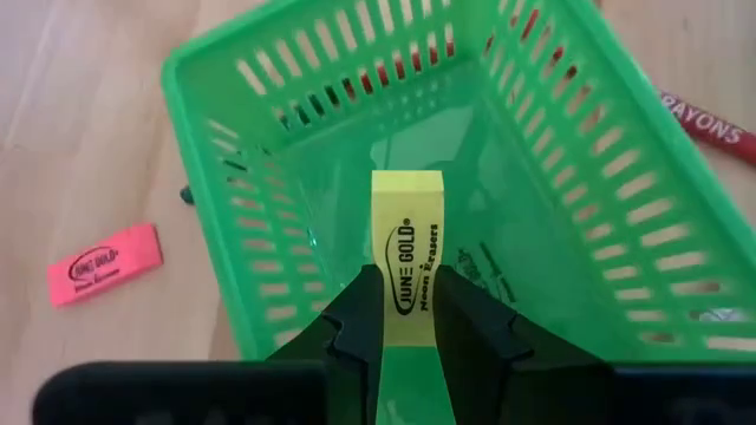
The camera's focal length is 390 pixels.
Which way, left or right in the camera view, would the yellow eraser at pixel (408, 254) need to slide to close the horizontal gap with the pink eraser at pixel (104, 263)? Left.
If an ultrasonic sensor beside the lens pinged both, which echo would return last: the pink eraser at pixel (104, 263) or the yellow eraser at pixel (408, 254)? The pink eraser.
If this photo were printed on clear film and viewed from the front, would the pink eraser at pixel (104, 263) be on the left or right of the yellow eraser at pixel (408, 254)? Left.
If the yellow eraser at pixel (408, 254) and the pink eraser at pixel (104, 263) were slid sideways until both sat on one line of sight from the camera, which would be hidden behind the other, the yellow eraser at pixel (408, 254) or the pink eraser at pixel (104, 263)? The pink eraser.
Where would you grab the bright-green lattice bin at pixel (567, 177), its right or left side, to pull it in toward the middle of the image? Left.
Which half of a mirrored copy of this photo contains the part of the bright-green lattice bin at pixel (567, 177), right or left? Left.
